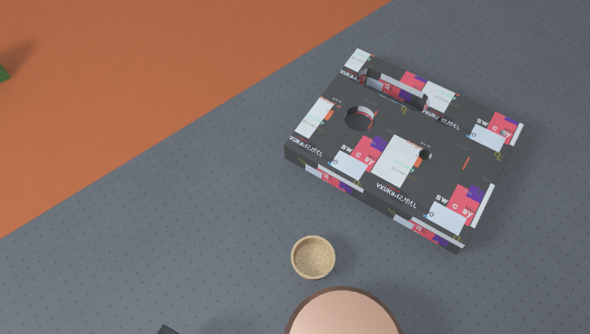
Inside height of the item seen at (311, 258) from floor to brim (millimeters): 11
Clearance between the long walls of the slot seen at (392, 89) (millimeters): 24
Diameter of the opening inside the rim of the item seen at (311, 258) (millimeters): 31
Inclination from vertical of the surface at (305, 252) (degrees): 90
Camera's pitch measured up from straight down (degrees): 28
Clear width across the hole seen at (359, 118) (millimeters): 28
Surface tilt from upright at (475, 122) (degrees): 90
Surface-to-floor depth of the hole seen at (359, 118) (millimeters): 12
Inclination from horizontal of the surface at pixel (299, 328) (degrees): 0
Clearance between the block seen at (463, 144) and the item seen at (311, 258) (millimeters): 51
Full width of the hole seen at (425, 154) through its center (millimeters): 11
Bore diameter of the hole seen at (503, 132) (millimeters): 6
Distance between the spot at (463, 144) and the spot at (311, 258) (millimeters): 165
